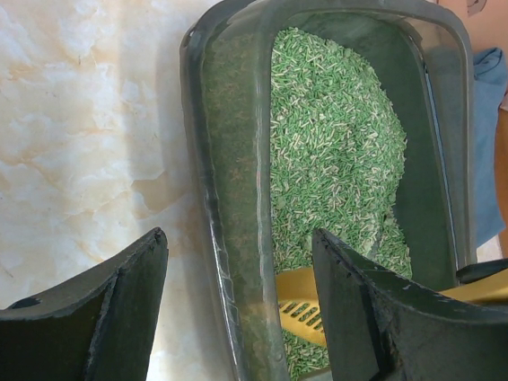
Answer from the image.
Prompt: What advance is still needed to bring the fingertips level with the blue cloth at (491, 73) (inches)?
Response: 11

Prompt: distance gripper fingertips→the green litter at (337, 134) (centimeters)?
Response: 20

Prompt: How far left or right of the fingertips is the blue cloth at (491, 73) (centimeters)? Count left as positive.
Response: -29

